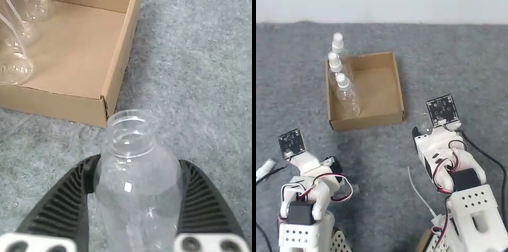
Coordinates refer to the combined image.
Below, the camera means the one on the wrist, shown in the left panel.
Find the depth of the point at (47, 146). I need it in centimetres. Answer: 23 centimetres
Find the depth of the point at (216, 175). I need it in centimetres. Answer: 22 centimetres
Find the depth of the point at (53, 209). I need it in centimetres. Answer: 9 centimetres
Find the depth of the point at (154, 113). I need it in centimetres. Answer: 25 centimetres
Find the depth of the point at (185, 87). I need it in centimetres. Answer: 27 centimetres
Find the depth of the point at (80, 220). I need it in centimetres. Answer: 9 centimetres
